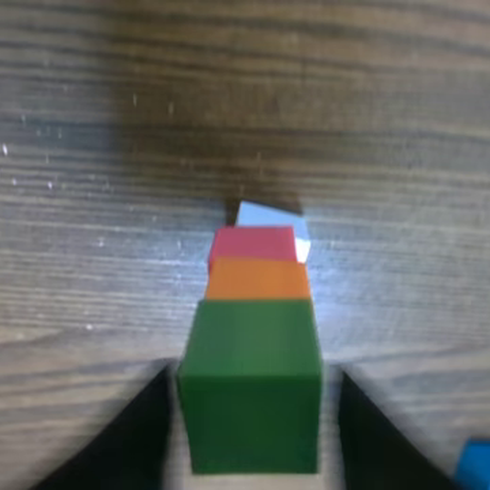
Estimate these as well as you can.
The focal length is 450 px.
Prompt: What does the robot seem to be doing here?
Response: stacking colored blocks

Prompt: To line the hand up with the orange cube at (256,279), how far left or right, and how far up or down (cm)?
Response: right: 0.1; up: 1.3

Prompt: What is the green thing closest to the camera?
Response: It is a plain green block.

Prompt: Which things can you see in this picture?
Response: colored blocks, dark gripper fingers, wood-grain surface

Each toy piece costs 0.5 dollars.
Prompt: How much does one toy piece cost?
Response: One toy piece costs 0.5 dollars.

Prompt: would 2 centimetres of forward travel leave the gripper short of the red cube at (253,248)
Return a boolean.
Response: True

